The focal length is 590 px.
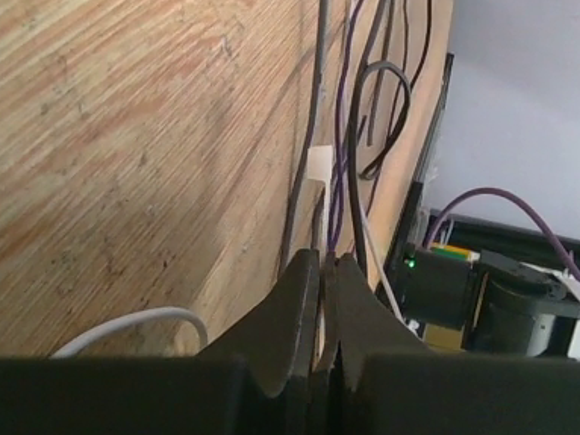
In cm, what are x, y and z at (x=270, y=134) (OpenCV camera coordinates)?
(-0.5, -2.3, 16.3)

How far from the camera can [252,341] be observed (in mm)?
88

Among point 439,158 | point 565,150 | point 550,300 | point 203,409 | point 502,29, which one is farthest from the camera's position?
point 439,158

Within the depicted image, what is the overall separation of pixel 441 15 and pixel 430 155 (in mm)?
186

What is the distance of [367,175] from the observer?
31.8 cm

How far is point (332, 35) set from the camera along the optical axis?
0.197 m

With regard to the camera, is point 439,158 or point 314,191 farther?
point 439,158

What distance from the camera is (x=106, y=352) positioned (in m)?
0.108

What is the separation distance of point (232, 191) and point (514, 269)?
0.402 metres

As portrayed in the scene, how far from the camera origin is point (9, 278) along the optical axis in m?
0.080

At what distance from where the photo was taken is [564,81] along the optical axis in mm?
664

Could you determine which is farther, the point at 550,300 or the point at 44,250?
the point at 550,300

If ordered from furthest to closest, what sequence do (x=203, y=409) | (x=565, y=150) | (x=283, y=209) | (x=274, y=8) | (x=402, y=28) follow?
(x=565, y=150)
(x=402, y=28)
(x=283, y=209)
(x=274, y=8)
(x=203, y=409)

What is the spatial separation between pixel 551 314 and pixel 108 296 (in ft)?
1.405

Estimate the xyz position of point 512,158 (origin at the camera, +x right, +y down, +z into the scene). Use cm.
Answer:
(29.1, -7.7, 75.8)

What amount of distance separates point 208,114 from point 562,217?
30.60 inches

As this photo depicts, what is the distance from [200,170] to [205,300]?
0.036 m

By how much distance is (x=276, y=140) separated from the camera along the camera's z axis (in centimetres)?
16.9

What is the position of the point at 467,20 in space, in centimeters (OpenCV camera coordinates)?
(20.1, -22.4, 65.6)

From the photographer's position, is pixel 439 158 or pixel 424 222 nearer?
pixel 424 222

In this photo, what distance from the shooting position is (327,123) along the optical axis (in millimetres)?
217

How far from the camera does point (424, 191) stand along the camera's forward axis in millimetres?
606

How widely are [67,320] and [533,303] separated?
431 millimetres
